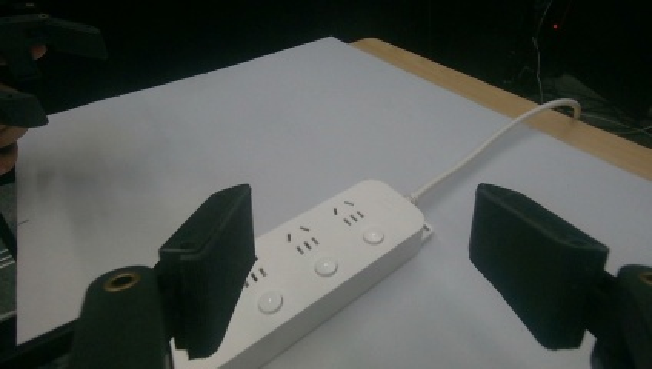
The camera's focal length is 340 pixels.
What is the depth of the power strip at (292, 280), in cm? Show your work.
Real size ~ 7.2 cm
Edges: (261, 237), (322, 322)
Size in pixels = sqrt((322 - 261)**2 + (322 - 237)**2) = 105 px
Distance = focal length * real size / size in pixels = 340 * 7.2 / 105 = 23.3 cm
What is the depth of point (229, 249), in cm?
8.0
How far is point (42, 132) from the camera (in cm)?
41.1
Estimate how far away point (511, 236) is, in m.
0.082
